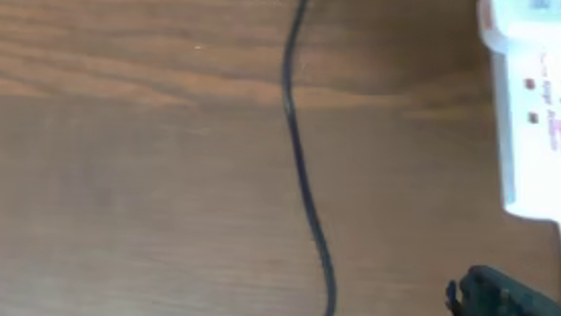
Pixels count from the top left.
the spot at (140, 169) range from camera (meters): 0.448
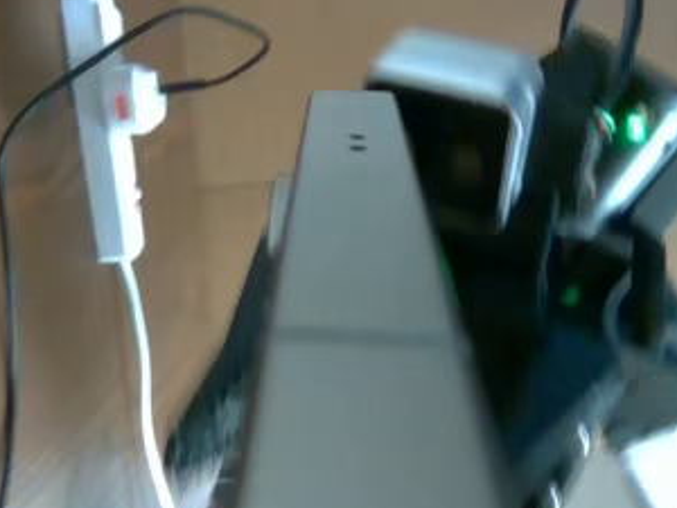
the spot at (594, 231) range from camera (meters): 0.272
